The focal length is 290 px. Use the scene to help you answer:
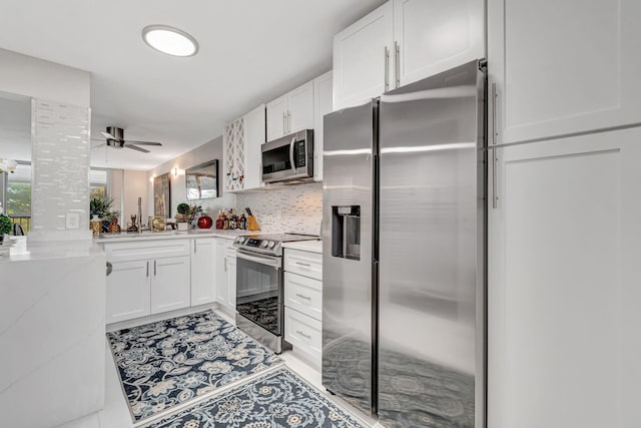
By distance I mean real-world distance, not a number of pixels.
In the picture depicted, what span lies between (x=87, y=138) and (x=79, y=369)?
6.08 ft

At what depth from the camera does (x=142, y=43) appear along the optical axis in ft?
6.93

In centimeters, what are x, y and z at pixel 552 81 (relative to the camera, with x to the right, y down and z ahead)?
(85, -48, 107)

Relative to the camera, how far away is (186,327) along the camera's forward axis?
3.01 m

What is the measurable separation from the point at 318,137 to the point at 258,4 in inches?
40.0

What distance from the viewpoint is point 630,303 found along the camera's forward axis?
3.03ft

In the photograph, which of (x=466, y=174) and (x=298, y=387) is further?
(x=298, y=387)

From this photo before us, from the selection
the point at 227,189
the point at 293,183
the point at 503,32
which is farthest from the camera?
the point at 227,189

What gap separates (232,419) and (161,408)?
0.45 metres

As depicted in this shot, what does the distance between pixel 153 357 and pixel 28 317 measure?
1.04 m

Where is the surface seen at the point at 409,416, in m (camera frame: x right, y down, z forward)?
(0.42, 0.97, 1.40)

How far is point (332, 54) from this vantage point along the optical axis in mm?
2293

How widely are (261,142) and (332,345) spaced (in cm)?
222

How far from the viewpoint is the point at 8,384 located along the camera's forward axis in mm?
1488

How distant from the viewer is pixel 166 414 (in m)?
1.68

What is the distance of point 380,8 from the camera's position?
166cm

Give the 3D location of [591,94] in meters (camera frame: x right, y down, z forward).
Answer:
(0.91, -0.40, 0.99)

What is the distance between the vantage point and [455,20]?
133cm

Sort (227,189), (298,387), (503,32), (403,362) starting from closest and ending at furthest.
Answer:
(503,32)
(403,362)
(298,387)
(227,189)

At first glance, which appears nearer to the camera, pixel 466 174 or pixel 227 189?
pixel 466 174

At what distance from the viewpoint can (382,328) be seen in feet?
5.08

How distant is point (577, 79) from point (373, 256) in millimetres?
1092
